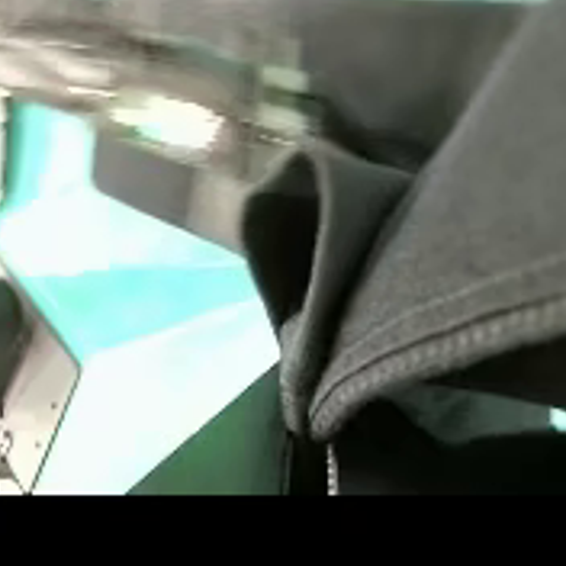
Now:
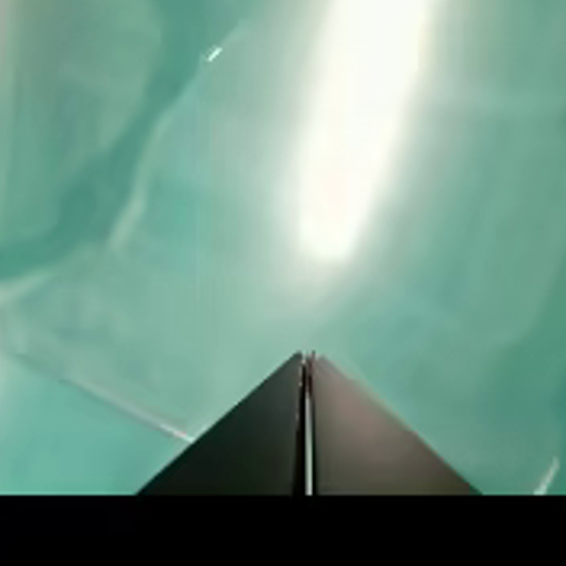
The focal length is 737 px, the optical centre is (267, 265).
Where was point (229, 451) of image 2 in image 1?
on the gripper
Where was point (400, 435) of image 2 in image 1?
on the gripper
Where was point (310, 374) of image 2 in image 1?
on the gripper
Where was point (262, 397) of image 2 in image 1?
on the gripper
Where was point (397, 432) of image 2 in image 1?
on the gripper
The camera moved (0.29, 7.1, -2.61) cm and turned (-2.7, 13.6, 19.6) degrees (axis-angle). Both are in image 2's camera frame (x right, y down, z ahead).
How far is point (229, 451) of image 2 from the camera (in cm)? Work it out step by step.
Match in image 1: it moves with the camera, so can't triangulate
Depth by eye ≈ 11.7 cm
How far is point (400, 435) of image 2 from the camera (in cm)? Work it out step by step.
Match in image 1: it moves with the camera, so can't triangulate
Depth by eye ≈ 12.4 cm
